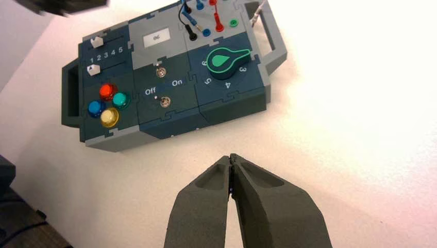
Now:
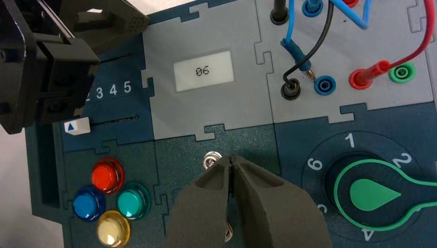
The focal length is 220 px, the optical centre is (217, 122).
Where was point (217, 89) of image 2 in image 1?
[162, 43]
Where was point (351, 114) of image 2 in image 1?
[217, 41]
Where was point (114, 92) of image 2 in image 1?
[113, 53]
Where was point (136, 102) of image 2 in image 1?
[125, 55]
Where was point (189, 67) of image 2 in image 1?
[150, 37]
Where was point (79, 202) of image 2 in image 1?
[91, 105]
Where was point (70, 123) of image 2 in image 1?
[90, 66]
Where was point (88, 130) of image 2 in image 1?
[99, 71]
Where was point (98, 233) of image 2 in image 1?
[101, 118]
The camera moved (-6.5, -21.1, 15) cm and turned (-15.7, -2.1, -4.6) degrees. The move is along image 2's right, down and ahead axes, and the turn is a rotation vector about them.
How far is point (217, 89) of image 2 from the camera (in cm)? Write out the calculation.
Match in image 1: (162, 43)
Lens distortion: small
Corrected for the turn = (162, 43) rotated by (15.7, 2.1, 4.6) degrees = (173, -38)
Shift in y = -38 - 89 = -127 px
Pixels from centre = -38 - 122 = -160 px
Depth = (focal length * move down - pixels from centre * move ahead) / shift = (220 * (-21.1) - (-160) * 15) / (-127) = (-4642 - (-2400)) / (-127) = -2242 / (-127) = 17.7 cm
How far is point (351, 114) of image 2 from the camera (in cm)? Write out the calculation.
Match in image 1: (217, 41)
Lens distortion: small
Corrected for the turn = (217, 41) rotated by (15.7, 2.1, 4.6) degrees = (236, -37)
Shift in y = -37 - 114 = -151 px
Pixels from centre = -37 - 122 = -159 px
Depth = (focal length * move down - pixels from centre * move ahead) / shift = (220 * (-21.1) - (-159) * 15) / (-151) = (-4642 - (-2385)) / (-151) = -2257 / (-151) = 14.9 cm
